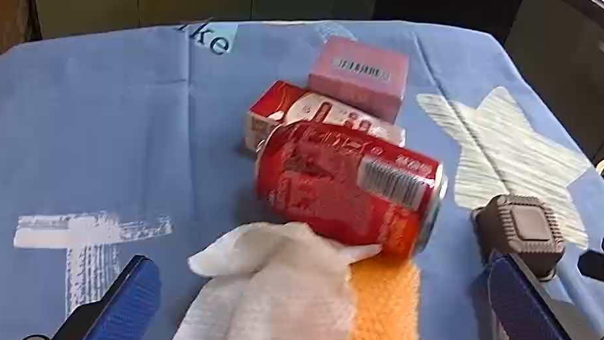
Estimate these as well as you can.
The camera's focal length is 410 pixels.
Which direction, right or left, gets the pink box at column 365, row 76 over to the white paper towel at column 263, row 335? left
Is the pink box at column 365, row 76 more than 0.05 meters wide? yes
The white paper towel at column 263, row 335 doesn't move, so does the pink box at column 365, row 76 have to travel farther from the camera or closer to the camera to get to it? closer
